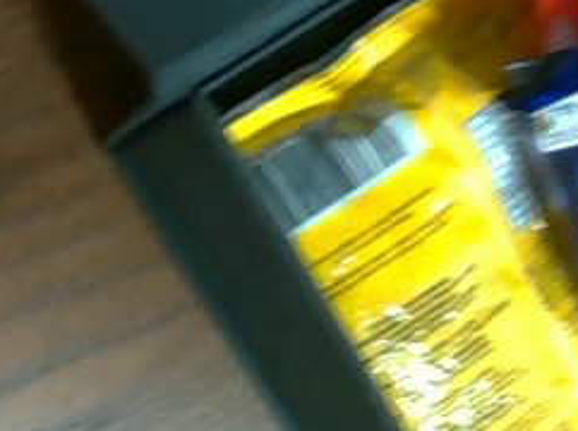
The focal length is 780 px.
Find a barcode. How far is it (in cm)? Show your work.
Pixel: (332, 161)
Edges: (314, 122), (355, 193)
Span in pixels = sqrt((355 - 314)^2 + (193 - 122)^2) = 82 px
Physical span: about 1.8 cm
Distance = focal length * physical span / span in pixels = 780 * 1.8 / 82 = 17.1 cm
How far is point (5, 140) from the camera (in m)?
0.193
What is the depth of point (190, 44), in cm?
11.9
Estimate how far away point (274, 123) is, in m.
0.173
